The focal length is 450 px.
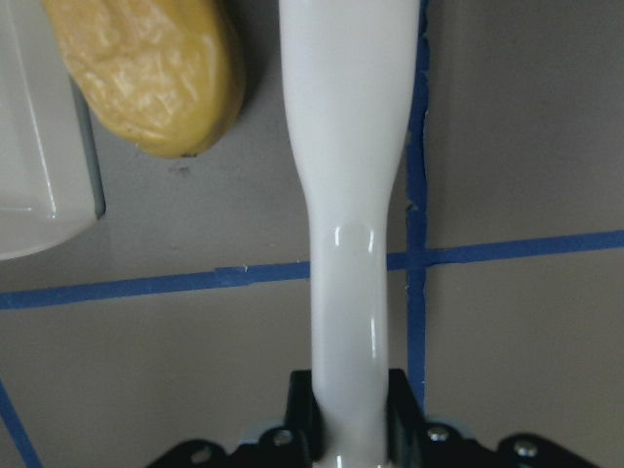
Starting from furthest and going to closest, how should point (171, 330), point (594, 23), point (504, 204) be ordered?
point (171, 330)
point (504, 204)
point (594, 23)

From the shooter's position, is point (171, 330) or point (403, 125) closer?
point (403, 125)

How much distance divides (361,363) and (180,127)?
3.80 inches

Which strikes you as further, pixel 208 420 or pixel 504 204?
pixel 208 420

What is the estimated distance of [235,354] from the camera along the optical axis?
0.825 ft

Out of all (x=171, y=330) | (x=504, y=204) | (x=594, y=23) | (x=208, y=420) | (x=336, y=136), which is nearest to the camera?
(x=336, y=136)

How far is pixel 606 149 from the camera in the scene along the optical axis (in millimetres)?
211

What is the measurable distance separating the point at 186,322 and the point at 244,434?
0.279ft

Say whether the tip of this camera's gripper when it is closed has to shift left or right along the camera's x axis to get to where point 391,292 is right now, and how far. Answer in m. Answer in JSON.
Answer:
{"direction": "right", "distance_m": 0.028}

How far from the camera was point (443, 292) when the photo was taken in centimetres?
24.0

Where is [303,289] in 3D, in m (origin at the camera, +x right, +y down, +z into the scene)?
(-0.007, 0.030, 0.236)

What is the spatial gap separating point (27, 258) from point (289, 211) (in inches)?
5.22

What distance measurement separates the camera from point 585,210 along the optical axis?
224 mm

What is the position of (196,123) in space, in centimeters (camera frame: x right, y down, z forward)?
(-4.1, -3.6, 15.2)

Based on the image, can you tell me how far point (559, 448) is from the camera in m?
0.105

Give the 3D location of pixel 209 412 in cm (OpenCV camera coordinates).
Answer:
(-6.5, 10.9, 26.9)

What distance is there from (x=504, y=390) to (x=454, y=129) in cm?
16.2

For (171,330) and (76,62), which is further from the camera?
(171,330)

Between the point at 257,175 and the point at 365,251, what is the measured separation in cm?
9.0

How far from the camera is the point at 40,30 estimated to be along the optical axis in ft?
0.596

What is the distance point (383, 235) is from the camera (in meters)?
0.140

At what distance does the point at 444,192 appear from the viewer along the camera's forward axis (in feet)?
0.712

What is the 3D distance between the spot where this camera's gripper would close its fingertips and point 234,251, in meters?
0.098

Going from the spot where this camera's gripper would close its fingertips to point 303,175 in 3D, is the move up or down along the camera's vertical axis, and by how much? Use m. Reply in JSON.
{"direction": "up", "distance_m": 0.077}

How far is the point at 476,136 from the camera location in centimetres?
20.6

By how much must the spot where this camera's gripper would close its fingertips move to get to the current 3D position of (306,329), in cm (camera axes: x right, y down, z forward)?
(-1.7, -0.7, 8.6)

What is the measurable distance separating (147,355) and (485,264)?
0.622 ft
